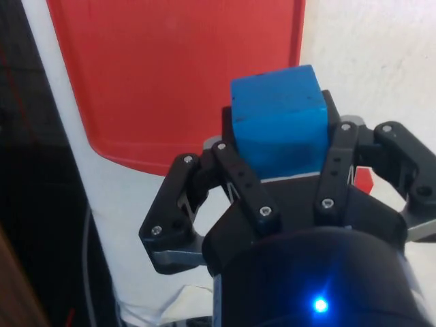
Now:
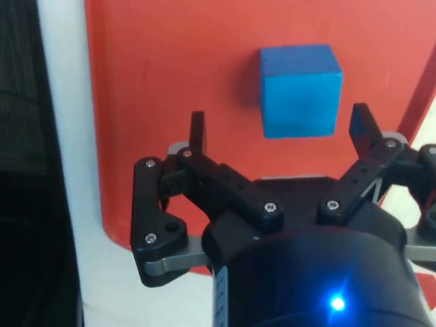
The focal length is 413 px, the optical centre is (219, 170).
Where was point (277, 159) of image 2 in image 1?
[206, 72]
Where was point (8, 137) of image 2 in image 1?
[55, 114]
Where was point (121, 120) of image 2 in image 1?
[82, 52]
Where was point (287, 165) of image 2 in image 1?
[215, 77]
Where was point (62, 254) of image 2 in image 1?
hidden
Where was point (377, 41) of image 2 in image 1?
out of view
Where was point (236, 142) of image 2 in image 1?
[170, 60]
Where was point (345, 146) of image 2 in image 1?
[255, 55]
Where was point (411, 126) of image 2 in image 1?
[299, 29]
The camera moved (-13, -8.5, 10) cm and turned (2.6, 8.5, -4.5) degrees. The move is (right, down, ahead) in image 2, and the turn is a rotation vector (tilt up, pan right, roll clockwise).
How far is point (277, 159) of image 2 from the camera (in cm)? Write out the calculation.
Match in image 1: (206, 72)
Lens distortion: small
Corrected for the turn = (206, 72) rotated by (-2.6, -8.5, 4.5) degrees = (152, 87)
Disparity in x = 152 - 277 = -125 px
Pixels from centre = 152 - 219 = -67 px
Depth = (focal length × move right - pixels from centre × move ahead) / disparity = (413 × (-13) - (-67) × 10) / (-125) = (-5369 - (-670)) / (-125) = -4699 / (-125) = 37.6 cm
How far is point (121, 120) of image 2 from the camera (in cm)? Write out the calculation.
Match in image 1: (82, 52)
Lens distortion: small
Corrected for the turn = (82, 52) rotated by (-2.6, -8.5, 4.5) degrees = (22, 52)
Disparity in x = 22 - 121 = -99 px
Pixels from centre = 22 - 219 = -197 px
Depth = (focal length × move right - pixels from centre × move ahead) / disparity = (413 × (-13) - (-197) × 10) / (-99) = (-5369 - (-1970)) / (-99) = -3399 / (-99) = 34.3 cm
